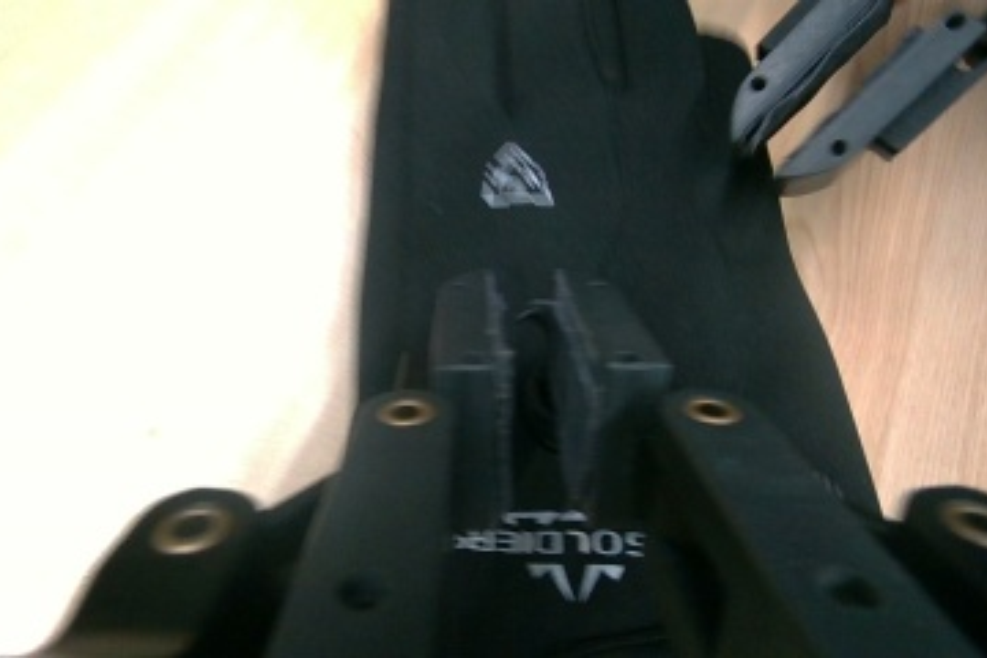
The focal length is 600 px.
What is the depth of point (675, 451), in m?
0.069
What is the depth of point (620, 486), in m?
0.081
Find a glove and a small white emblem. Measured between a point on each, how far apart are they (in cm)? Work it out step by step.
Glove: pixel (585, 206), depth ≈ 16.3 cm
Small white emblem: pixel (516, 176), depth ≈ 16.5 cm
Offset in the image plane ≈ 2.1 cm
Depth offset = 16.5 - 16.3 = 0.2 cm
Total distance = √(offset in the image plane² + depth offset²) = √(2.1² + 0.2²) = 2.1 cm
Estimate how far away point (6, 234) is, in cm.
14.5
